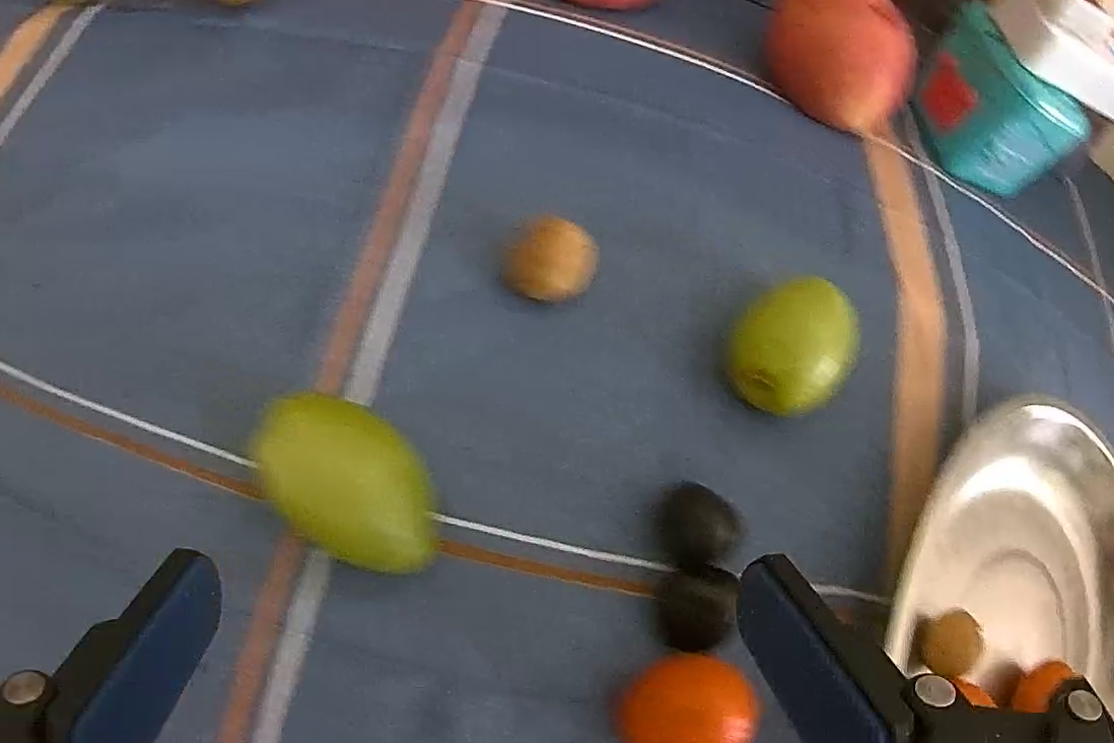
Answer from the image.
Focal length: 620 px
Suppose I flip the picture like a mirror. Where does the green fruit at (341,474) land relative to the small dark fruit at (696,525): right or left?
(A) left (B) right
(B)
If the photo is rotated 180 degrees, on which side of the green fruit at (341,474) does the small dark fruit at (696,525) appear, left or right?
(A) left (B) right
(A)
